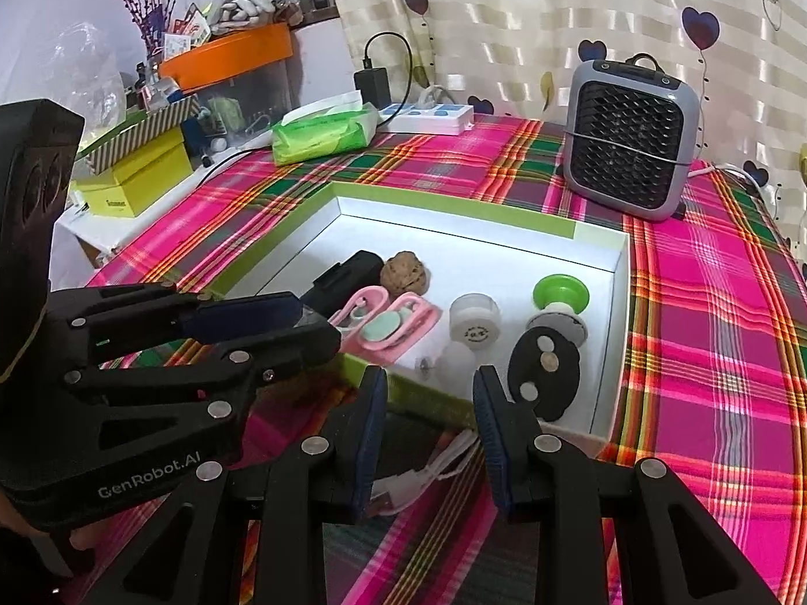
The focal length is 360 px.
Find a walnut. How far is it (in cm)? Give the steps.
Pixel: (404, 273)
Edge pixels: (380, 277), (426, 271)
Span in the image = √((426 - 380)² + (277 - 271)²) = 46 px
Real span ≈ 2.9 cm
Distance from the camera = focal length × real span / span in the image = 360 × 2.9 / 46 = 22.7 cm
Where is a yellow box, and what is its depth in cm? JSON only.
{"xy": [131, 184], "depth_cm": 38.9}
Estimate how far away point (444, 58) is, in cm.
47.9
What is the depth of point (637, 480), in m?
0.062
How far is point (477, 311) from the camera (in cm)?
18.2
